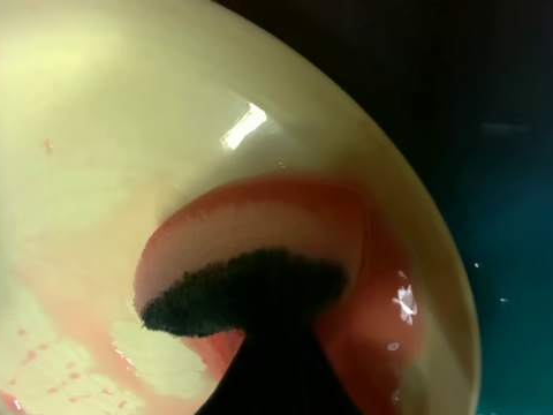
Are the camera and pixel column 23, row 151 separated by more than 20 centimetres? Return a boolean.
false
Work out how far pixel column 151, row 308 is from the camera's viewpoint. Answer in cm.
10.9 centimetres
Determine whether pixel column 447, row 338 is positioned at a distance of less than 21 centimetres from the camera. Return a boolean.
true
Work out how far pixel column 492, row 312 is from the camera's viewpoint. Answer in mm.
94 millimetres
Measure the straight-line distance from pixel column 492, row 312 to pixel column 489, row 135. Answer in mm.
46 millimetres
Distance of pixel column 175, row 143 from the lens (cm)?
8.8 centimetres
